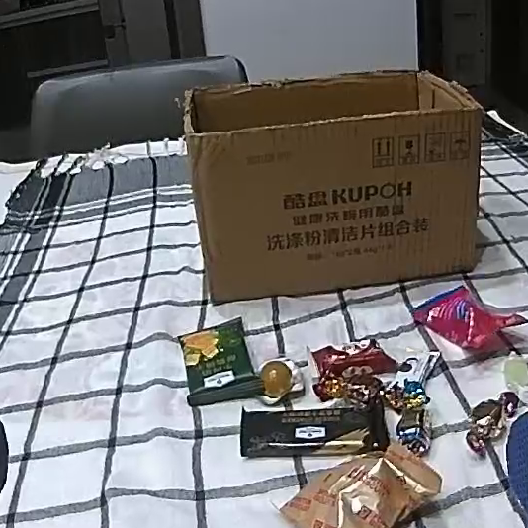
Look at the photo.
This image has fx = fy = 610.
From one position equally far from both, which of the cardboard box at (343, 180) or the gold packet at (354, 501) would still fit entirely in the frame at a tighter zoom?
the gold packet
If this photo were rotated 360 degrees, which side would the gold packet at (354, 501) be on, left or right?
right
